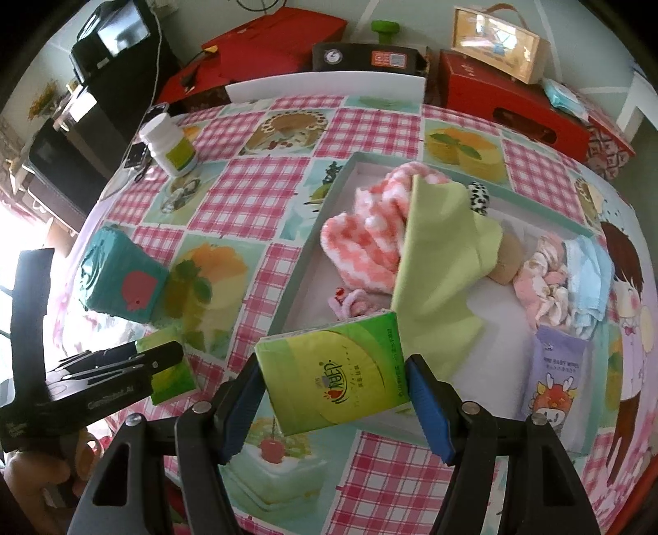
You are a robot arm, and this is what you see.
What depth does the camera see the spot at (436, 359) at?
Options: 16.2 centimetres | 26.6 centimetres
16.2 centimetres
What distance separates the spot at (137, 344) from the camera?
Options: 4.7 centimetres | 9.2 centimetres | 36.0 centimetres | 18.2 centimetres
18.2 centimetres
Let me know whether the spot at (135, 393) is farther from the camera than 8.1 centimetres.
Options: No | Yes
Yes
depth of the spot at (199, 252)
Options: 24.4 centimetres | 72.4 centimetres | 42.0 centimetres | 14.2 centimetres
24.4 centimetres
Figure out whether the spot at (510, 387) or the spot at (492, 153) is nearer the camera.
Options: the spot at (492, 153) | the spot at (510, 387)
the spot at (510, 387)
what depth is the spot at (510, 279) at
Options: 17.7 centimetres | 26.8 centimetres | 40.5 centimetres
17.7 centimetres
